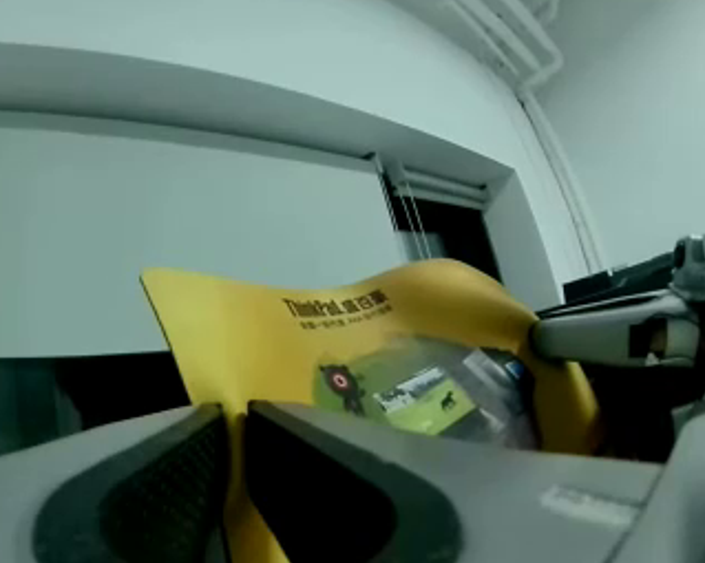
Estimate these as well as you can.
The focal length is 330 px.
Question: At what distance from the camera does the surface at column 140, row 144 appear? Use m.
Answer: ~0.562 meters

Question: At what distance from the camera does the surface at column 32, row 365 appear? Use m.
Answer: ~0.163 meters

Question: At what distance from the camera does the surface at column 202, row 263 appear? Use m.
Answer: ~0.606 meters

